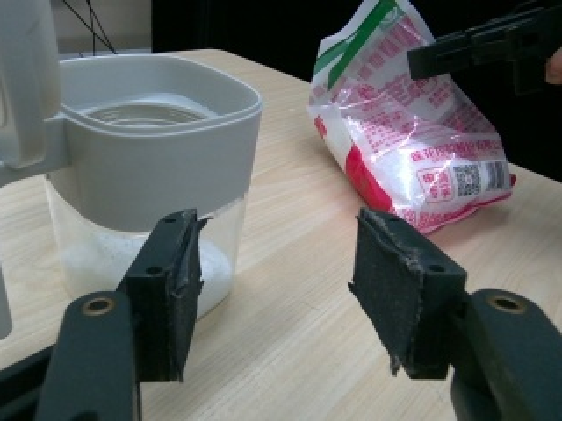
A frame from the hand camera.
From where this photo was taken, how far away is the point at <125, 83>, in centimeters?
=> From the viewpoint of this photo, the point at <125, 83> is 15.8 centimeters away.
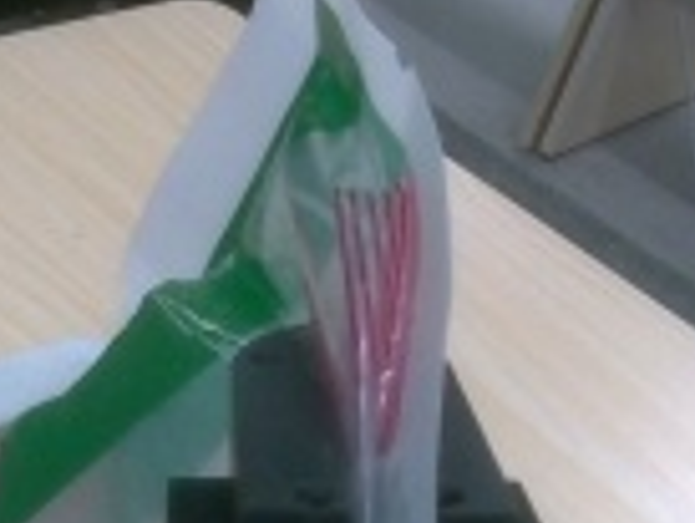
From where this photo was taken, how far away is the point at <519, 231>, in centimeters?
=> From the viewpoint of this photo, the point at <519, 231> is 53.9 centimeters away.
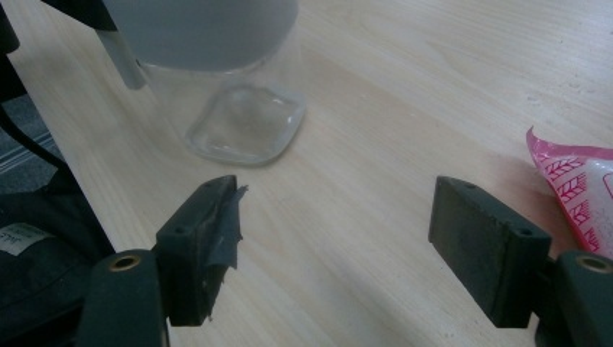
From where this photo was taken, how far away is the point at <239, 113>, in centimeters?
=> From the viewpoint of this photo, the point at <239, 113> is 21.4 centimeters away.
